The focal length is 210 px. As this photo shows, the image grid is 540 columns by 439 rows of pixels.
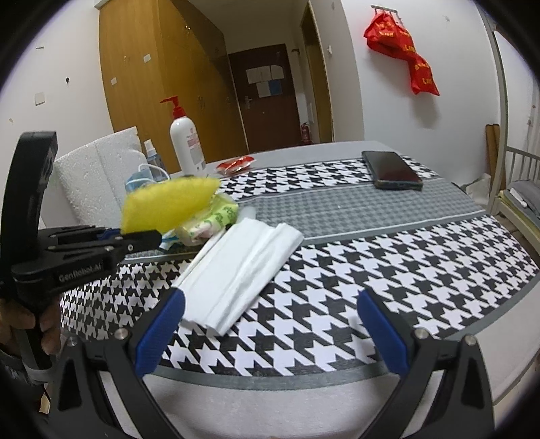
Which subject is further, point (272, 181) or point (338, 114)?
point (338, 114)

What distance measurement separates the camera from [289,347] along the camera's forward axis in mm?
113

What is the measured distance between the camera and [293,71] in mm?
2879

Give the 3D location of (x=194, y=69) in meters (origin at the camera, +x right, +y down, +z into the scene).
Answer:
(-0.767, -1.618, 1.508)

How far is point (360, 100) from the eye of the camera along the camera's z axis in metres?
1.04

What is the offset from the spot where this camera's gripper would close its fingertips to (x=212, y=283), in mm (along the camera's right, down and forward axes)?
(-45, 4, 21)

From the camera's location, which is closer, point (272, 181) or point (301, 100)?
point (272, 181)

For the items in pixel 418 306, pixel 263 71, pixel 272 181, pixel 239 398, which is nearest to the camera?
pixel 239 398

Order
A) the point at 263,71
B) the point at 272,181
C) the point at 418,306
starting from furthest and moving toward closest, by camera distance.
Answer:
1. the point at 263,71
2. the point at 272,181
3. the point at 418,306

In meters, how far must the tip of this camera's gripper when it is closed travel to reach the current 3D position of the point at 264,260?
0.04

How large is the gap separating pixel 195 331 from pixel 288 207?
7.06 inches

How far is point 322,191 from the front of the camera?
0.28 meters

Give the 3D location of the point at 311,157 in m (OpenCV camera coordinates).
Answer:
(0.086, -0.153, 0.418)

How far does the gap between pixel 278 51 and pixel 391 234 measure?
4028 millimetres

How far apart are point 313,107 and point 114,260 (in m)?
3.14

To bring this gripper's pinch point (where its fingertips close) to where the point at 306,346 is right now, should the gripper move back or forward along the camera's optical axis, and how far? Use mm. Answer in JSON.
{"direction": "back", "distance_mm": 18}

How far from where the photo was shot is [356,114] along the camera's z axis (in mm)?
1171

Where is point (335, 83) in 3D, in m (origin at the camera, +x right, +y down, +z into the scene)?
(0.554, -1.243, 1.378)

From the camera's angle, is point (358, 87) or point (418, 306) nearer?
point (418, 306)

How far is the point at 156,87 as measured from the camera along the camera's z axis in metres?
1.05

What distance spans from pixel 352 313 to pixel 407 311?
41mm

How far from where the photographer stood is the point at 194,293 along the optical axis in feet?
0.47

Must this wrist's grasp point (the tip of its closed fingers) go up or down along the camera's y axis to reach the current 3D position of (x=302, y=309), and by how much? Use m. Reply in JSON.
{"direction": "down", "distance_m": 0.019}

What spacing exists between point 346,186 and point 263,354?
0.25 meters

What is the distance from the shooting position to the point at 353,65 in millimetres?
924

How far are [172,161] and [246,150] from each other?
8.117ft

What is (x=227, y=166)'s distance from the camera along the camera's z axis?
408 mm
